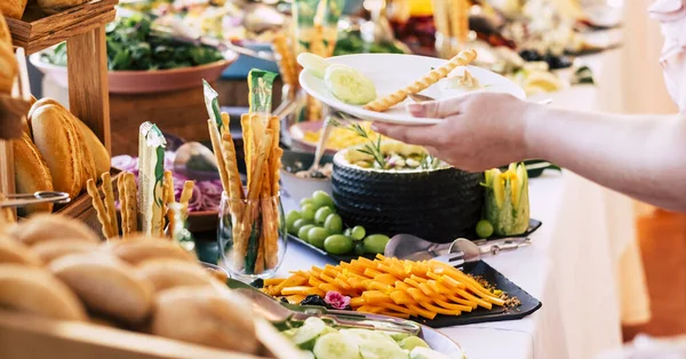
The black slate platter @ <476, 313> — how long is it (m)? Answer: Roughly 0.3 m at its longest.
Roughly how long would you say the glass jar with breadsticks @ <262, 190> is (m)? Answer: Approximately 0.2 m.
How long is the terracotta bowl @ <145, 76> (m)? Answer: I make the terracotta bowl @ <145, 76> about 0.3 m.
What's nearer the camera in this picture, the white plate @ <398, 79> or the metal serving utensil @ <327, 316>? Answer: The metal serving utensil is closer.
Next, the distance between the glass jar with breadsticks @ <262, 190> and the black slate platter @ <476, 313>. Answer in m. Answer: Close to 0.3 m.
